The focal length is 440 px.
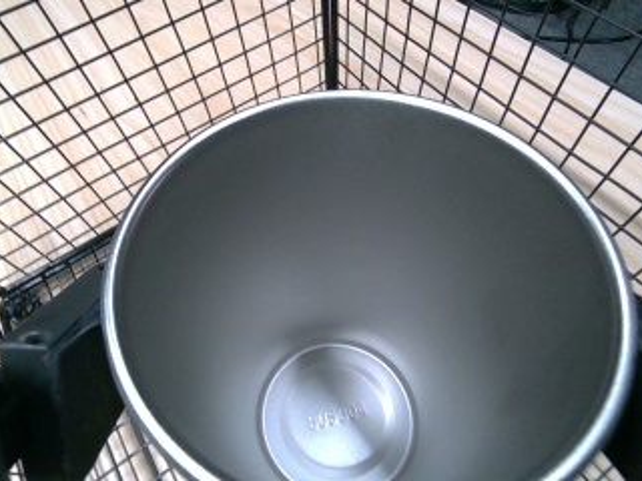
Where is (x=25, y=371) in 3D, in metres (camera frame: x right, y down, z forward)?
(-0.037, 0.017, 0.052)

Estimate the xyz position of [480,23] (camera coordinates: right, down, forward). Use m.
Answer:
(0.104, -0.143, 0.292)

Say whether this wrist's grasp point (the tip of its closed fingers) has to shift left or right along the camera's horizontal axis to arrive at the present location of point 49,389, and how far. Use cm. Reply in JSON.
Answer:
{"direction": "left", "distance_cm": 3.6}

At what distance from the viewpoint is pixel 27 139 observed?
0.858 feet

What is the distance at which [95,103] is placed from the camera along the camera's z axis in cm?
27.4

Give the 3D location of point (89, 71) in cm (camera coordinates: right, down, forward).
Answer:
(-16.0, -11.7, 28.9)

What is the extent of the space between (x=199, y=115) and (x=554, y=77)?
0.700 ft

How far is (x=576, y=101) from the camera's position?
25.4 cm

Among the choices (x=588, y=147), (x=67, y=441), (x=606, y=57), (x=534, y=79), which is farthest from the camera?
(x=606, y=57)

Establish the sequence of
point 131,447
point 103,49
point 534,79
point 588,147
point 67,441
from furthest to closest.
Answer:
point 103,49 → point 534,79 → point 588,147 → point 131,447 → point 67,441

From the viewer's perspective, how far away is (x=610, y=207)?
0.707 feet

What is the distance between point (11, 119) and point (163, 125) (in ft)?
0.35

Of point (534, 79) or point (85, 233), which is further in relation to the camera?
point (534, 79)

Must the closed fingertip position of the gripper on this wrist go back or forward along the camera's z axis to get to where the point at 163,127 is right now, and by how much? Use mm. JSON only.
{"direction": "forward", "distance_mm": 147}

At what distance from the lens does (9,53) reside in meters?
0.31

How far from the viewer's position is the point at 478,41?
11.14 inches

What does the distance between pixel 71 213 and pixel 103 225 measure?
0.076 feet

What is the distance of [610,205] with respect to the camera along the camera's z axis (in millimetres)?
216

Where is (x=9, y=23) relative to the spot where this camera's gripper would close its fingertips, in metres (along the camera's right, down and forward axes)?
(-0.247, -0.178, 0.212)

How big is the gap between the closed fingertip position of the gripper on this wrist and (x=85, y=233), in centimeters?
15.7

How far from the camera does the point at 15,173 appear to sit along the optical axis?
0.25 meters

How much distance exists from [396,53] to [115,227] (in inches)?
7.91

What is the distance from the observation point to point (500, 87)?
0.26m

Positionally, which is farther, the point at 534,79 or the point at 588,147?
the point at 534,79

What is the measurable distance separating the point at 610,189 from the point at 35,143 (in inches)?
12.72

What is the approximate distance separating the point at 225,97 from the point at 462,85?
14.4cm
